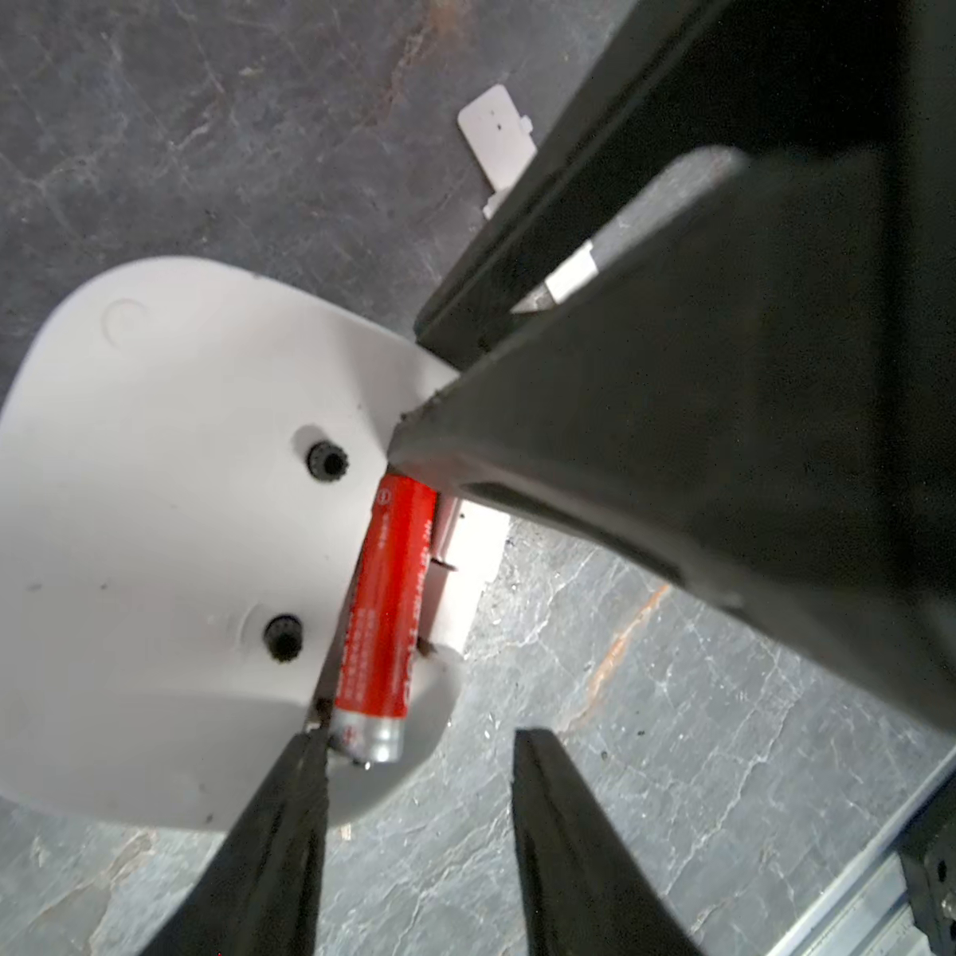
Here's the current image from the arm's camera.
fingertip-to-battery @ (385, 605) displacement (cm; use signs: + is right and up and forward):
(-0.4, +2.4, +1.2)
